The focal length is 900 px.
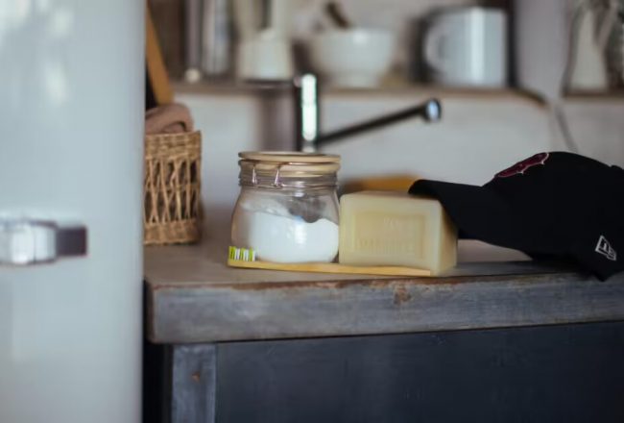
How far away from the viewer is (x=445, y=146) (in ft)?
6.56

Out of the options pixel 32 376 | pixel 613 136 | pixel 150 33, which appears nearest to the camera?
pixel 32 376

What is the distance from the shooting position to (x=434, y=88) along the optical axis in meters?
1.90

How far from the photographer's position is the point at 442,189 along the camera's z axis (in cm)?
84

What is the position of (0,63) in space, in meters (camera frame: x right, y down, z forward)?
(-0.24, -0.11, 0.69)

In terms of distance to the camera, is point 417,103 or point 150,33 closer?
point 150,33

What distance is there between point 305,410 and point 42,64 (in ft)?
1.22

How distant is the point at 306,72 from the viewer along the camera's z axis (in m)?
1.84

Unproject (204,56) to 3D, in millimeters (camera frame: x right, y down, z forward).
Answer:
(-208, -301, 1738)

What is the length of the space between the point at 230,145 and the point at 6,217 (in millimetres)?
1161

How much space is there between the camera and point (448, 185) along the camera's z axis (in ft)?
2.81

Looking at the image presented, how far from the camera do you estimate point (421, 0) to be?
1.99 metres

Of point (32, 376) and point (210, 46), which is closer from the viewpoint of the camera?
point (32, 376)

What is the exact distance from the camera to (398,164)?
197 cm

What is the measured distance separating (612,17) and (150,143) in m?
1.31

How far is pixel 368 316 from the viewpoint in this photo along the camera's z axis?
80 centimetres

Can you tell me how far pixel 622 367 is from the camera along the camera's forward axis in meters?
0.92

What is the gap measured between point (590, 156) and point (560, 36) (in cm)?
32

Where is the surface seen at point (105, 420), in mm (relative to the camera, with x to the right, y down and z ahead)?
(-174, 176, 754)

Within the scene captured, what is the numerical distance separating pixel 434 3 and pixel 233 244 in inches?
50.2

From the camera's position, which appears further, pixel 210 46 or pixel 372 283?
pixel 210 46

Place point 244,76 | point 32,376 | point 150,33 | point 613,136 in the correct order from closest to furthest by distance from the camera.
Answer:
point 32,376, point 150,33, point 244,76, point 613,136

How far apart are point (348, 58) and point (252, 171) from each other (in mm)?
937
